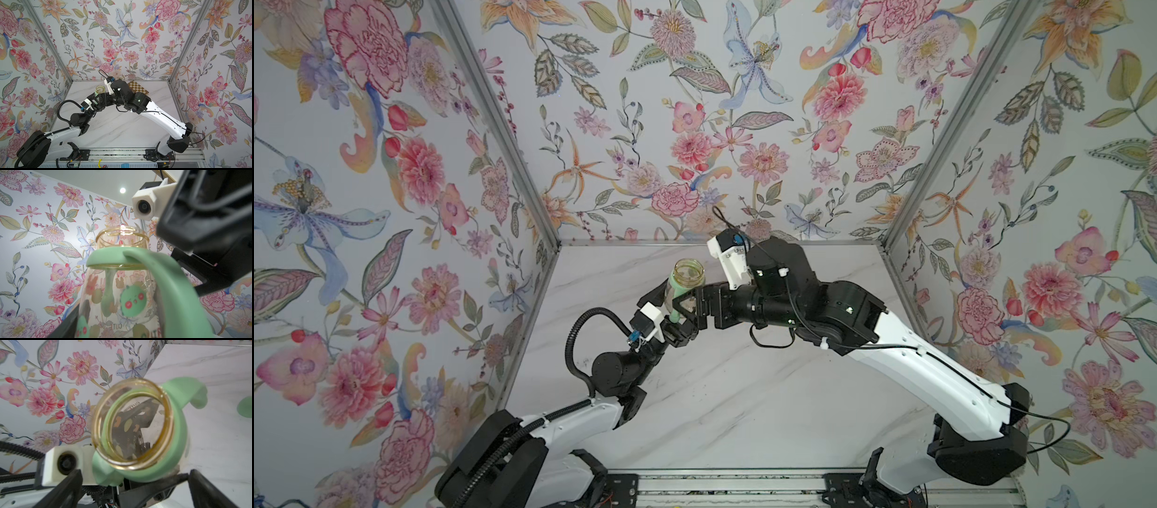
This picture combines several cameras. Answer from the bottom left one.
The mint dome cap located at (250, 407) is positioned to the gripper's right.
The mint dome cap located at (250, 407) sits 36 cm from the camera.
